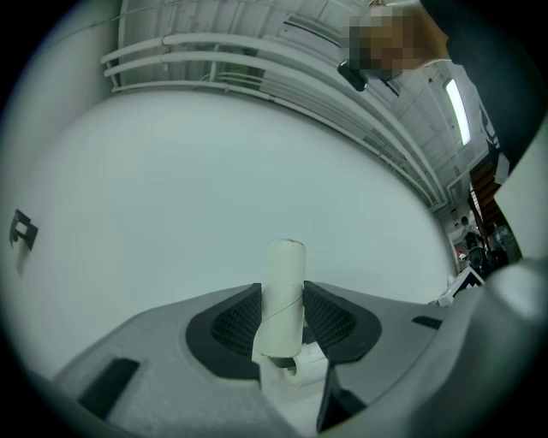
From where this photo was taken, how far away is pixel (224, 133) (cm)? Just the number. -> 53
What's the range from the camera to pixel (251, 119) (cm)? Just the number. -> 68
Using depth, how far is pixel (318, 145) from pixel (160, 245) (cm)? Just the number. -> 98
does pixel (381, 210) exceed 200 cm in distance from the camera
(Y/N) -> N
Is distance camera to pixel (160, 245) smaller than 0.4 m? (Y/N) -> Y
